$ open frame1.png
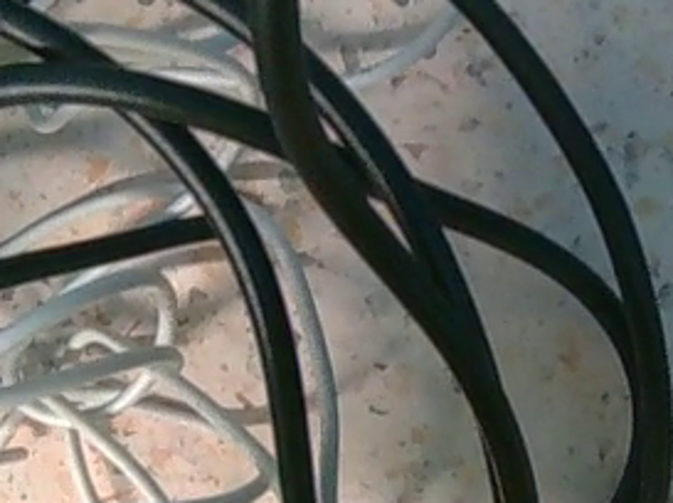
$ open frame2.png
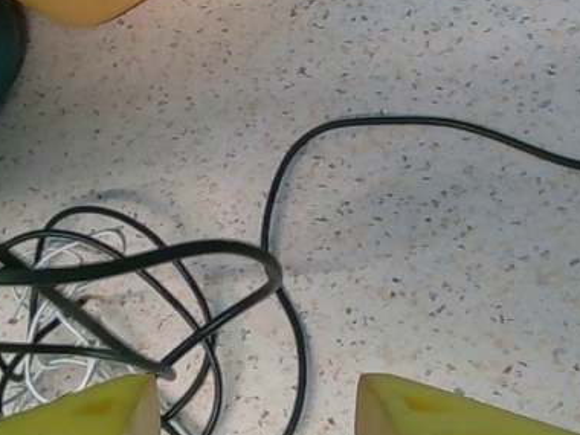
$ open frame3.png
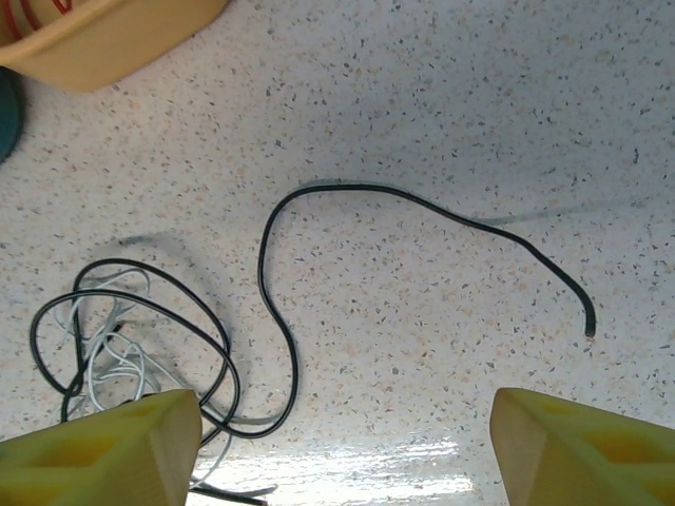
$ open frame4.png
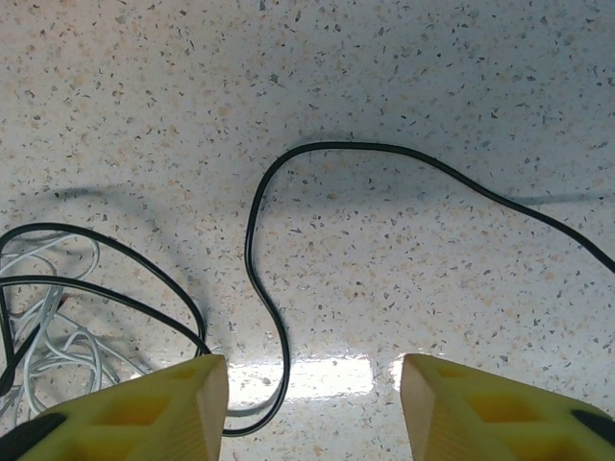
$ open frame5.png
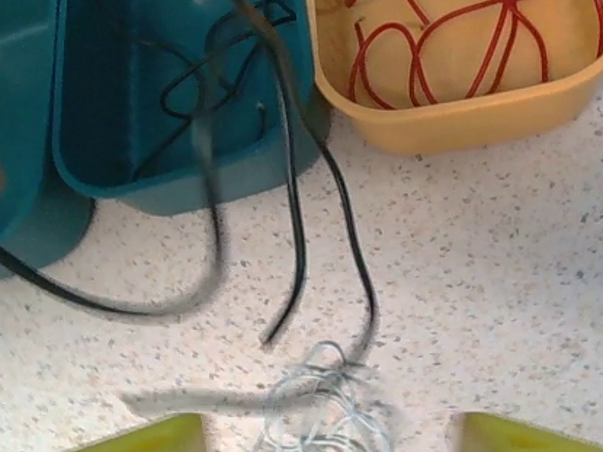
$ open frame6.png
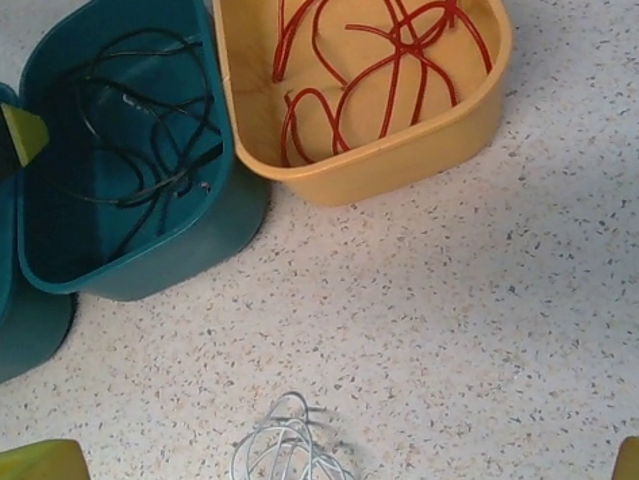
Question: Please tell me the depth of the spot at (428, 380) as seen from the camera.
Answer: About 27.7 cm

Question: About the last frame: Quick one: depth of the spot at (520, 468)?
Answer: About 24.4 cm

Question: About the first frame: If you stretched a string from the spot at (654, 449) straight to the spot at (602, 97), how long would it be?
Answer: About 3.8 cm

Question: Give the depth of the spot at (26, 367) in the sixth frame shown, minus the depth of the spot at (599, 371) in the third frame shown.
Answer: 16.4 cm

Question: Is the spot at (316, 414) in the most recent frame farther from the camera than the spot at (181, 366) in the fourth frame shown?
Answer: Yep

